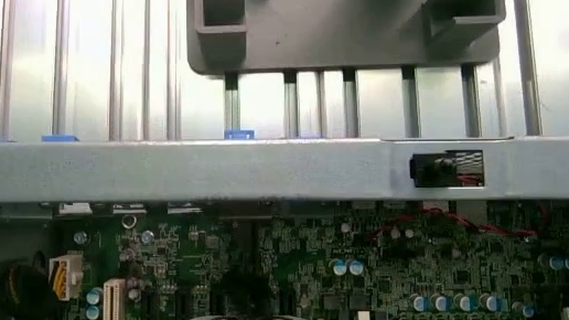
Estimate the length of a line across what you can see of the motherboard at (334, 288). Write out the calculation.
Real size ≈ 27.7 cm
Edge pixels: (83, 280), (552, 295)
Apparent size = √((552 − 83)² + (295 − 280)²) = 469 px
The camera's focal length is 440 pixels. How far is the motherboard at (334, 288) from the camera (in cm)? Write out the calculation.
Distance from the camera = focal length × real size ÷ apparent size = 440 × 27.7 ÷ 469 = 26.0 cm
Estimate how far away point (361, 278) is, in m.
0.257
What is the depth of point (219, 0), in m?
0.263
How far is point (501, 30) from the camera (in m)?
0.296
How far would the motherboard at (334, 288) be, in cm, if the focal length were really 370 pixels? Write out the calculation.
Distance from the camera = focal length × real size ÷ apparent size = 370 × 27.7 ÷ 469 = 21.9 cm
